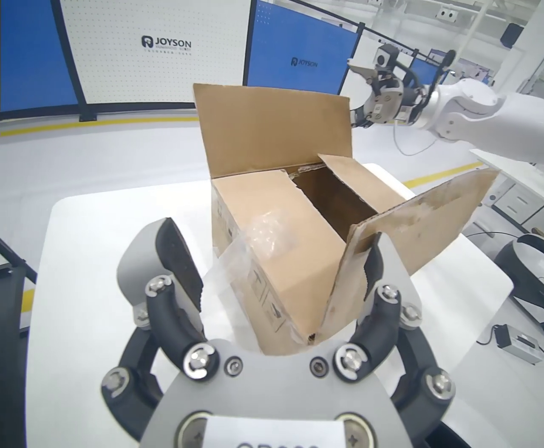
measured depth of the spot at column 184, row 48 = 1694 millimeters
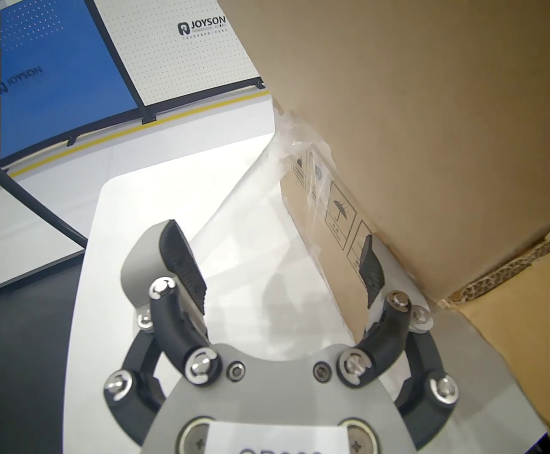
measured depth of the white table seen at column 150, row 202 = 369 millimeters
